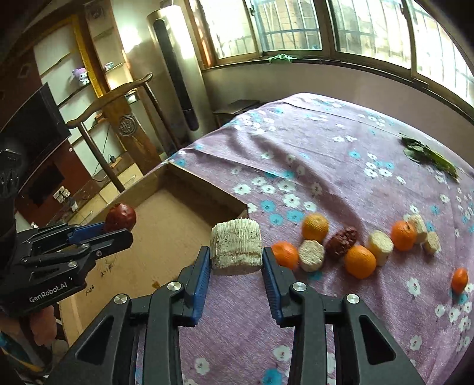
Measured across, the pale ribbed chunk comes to 3.3 centimetres.
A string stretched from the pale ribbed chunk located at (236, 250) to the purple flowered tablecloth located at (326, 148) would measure 30.9 centimetres.
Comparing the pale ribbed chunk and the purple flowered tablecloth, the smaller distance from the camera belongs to the pale ribbed chunk.
